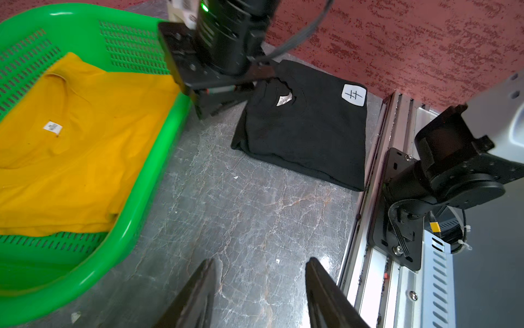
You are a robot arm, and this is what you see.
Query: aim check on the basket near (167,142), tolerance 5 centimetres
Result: No.
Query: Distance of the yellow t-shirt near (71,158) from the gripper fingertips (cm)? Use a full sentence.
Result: The distance separating the yellow t-shirt near (71,158) from the fingertips is 30.3 centimetres.
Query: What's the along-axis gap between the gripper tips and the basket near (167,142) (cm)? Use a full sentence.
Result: In the pointing direction, the distance still to close between the jaws and the basket near (167,142) is 12.2 centimetres.
